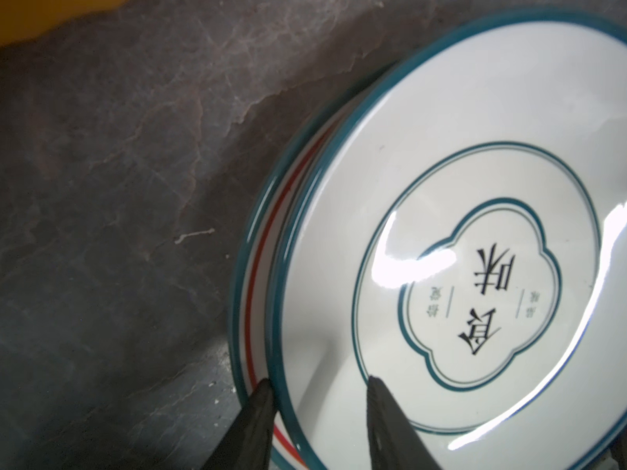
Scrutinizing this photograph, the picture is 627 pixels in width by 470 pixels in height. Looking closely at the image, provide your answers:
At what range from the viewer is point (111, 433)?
0.365 feet

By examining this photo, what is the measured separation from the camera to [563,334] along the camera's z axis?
132 mm

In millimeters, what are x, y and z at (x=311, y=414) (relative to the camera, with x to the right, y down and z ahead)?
(-1, 61, 94)

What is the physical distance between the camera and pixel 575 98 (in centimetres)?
9.8

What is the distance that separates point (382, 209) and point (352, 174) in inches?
0.76

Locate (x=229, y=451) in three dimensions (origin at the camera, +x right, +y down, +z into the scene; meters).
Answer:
(-0.020, 0.048, 0.062)

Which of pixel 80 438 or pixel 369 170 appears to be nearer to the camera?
pixel 369 170

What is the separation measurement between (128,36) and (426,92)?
0.329 feet

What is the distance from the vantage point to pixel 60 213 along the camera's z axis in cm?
9.5

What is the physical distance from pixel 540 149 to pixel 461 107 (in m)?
0.045

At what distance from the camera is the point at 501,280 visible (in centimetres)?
11.8

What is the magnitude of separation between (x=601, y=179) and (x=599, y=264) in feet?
0.137

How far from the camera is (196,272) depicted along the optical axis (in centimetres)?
10.9

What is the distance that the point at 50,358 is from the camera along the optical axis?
10.1cm

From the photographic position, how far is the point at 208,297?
0.365ft

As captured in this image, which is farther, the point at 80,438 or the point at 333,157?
the point at 80,438
